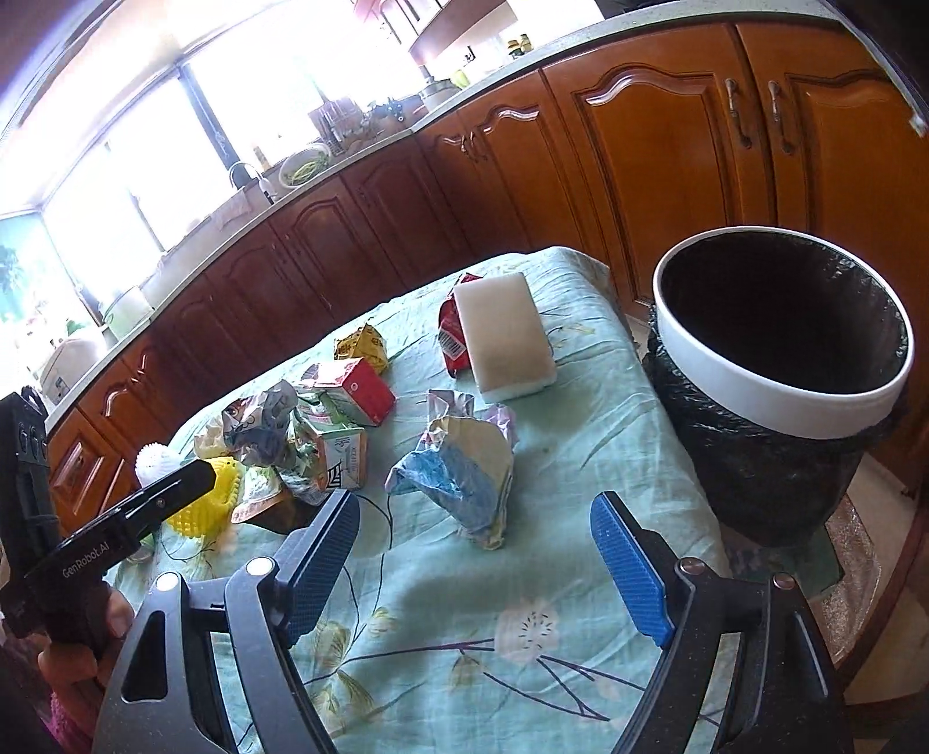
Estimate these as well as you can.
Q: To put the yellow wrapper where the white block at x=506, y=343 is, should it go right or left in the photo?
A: Right
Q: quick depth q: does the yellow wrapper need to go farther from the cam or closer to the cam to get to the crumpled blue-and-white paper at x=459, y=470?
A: Closer
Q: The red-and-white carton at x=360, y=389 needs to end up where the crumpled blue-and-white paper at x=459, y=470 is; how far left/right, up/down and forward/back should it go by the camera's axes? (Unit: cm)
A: Right: 8 centimetres; down: 4 centimetres; back: 11 centimetres
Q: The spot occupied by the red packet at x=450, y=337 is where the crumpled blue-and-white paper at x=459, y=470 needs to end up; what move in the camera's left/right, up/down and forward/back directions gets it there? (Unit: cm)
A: Left: 1 centimetre; up: 8 centimetres; forward: 13 centimetres
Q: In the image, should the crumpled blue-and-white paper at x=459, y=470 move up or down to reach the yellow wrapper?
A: Up
